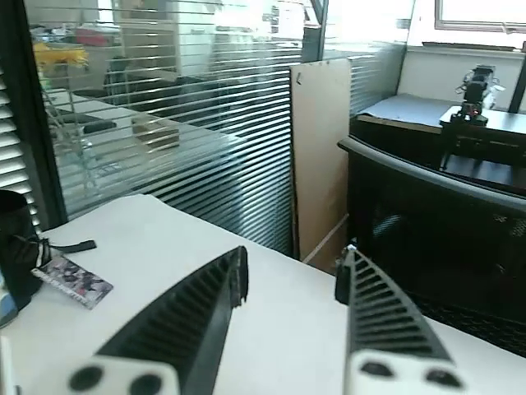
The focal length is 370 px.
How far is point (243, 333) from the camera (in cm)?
47.7
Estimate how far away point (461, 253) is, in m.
0.579
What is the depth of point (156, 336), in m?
0.088
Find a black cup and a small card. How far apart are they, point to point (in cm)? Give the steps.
Black cup: pixel (12, 255), depth ≈ 48.0 cm
Small card: pixel (73, 281), depth ≈ 52.9 cm
Difference across the image ≈ 7.0 cm
Depth difference = 52.9 - 48.0 = 4.9 cm
Straight-line distance = √(difference across the image² + depth difference²) = √(7.0² + 4.9²) = 8.5 cm
